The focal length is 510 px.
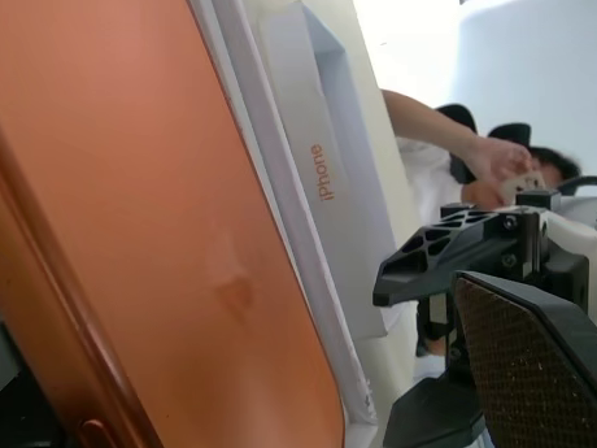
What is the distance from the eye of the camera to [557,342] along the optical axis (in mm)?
70

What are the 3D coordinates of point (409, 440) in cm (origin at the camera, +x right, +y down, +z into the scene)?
(3.8, 7.4, 17.5)

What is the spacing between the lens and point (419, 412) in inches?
7.46

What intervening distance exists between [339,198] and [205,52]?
0.435 ft

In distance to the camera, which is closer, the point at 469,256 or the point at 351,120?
the point at 469,256

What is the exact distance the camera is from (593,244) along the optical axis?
205 millimetres

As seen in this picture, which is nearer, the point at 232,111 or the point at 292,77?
the point at 232,111

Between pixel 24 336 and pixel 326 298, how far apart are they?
6.63 inches

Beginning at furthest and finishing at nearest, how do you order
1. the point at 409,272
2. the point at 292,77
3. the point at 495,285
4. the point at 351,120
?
the point at 351,120, the point at 292,77, the point at 409,272, the point at 495,285

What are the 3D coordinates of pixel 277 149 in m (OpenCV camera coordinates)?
(-0.009, -0.030, 0.211)

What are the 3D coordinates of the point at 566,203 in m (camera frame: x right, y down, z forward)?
(0.126, -0.010, 0.252)

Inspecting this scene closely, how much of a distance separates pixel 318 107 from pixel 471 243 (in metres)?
0.136

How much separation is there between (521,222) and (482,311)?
0.120 metres

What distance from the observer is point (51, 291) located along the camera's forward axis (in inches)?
2.36

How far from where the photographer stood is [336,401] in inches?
8.67

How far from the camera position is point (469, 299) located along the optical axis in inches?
3.80

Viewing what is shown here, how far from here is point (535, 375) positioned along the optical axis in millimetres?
73

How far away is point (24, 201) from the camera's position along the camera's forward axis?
60mm

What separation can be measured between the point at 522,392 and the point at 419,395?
0.132 metres

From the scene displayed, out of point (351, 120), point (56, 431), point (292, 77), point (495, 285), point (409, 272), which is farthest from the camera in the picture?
point (351, 120)

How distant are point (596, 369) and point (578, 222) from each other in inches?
6.92

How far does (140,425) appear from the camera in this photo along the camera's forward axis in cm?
6.5

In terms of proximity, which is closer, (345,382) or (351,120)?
(345,382)
